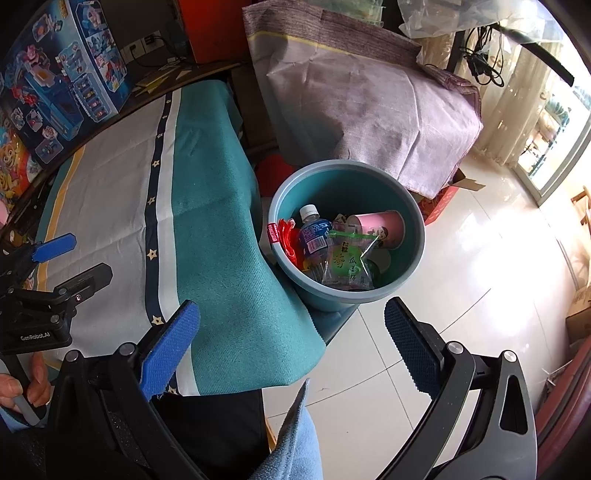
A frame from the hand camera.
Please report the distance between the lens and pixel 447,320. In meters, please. I'd estimate 0.613 meters.
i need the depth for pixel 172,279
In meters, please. It's roughly 0.233 meters from the lens.
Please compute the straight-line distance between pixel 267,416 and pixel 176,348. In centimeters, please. Looks like 66.4 centimeters.
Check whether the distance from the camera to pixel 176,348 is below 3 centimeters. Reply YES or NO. NO
